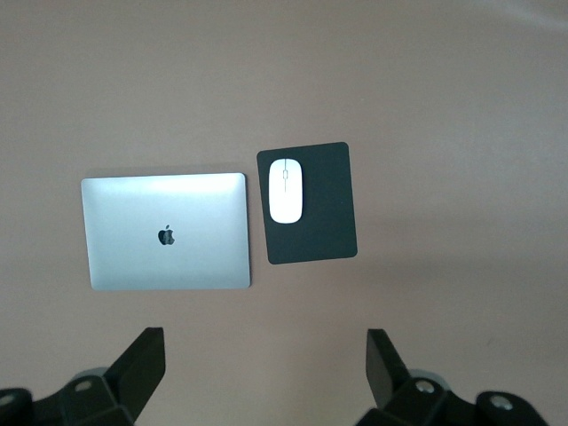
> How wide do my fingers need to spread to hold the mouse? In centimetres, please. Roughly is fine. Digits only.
6
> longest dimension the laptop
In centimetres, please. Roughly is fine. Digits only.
31
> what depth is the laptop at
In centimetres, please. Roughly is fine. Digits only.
63
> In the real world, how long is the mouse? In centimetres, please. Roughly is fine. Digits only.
11
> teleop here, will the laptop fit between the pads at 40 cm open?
Yes.
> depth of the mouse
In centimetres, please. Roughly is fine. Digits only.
61
